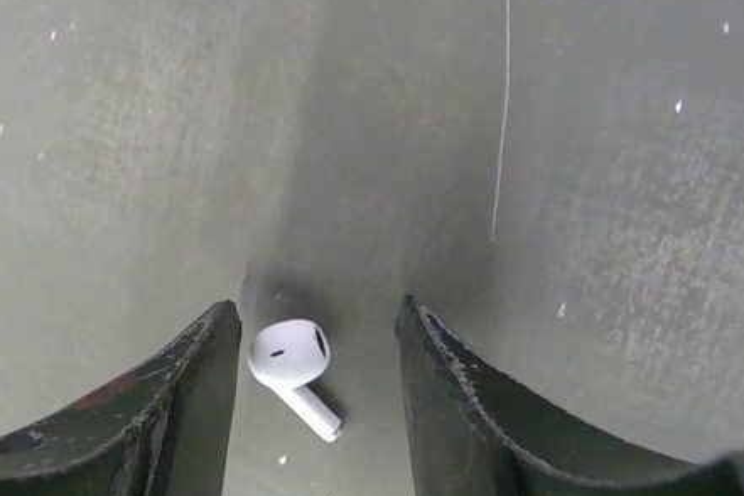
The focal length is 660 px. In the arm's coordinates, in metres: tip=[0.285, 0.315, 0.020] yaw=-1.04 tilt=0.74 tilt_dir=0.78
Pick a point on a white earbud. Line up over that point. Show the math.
White earbud: pixel (291, 351)
Going straight down, the gripper lands at: (326, 308)
Offset right in the image ~ -0.007 m
Offset up in the image ~ -0.008 m
Image right, in the arm's axes = (cos(yaw), sin(yaw)) = (cos(-1.04), sin(-1.04)) = (0.506, -0.862)
Image up, in the arm's axes = (-sin(yaw), cos(yaw)) = (0.862, 0.506)
Move = offset right * image right + offset up * image up = -0.007 * (0.506, -0.862) + (-0.008) * (0.862, 0.506) = (-0.010, 0.002) m
Goal = tip + move = (0.285, 0.315) + (-0.010, 0.002) = (0.275, 0.317) m
Length of the move = sqrt((-0.010)**2 + 0.002**2) = 0.010 m
Lined up before the move (within 0.02 m)? 0.010 < 0.02, so yes
